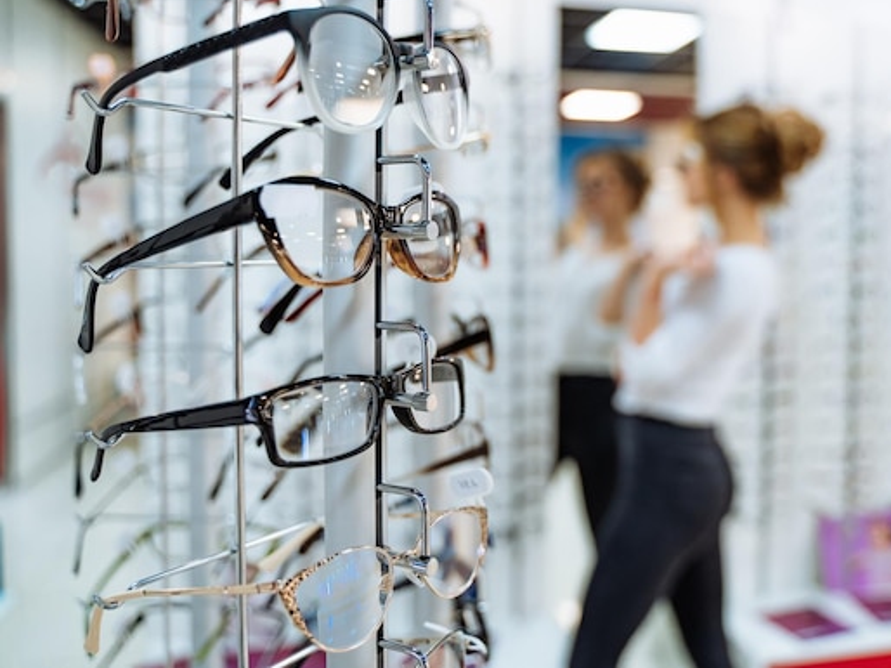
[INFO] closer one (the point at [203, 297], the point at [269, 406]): The point at [269, 406]
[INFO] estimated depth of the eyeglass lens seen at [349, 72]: 539 mm
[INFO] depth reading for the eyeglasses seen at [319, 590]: 558 mm
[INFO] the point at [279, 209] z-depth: 527 mm
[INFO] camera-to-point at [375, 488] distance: 583 mm
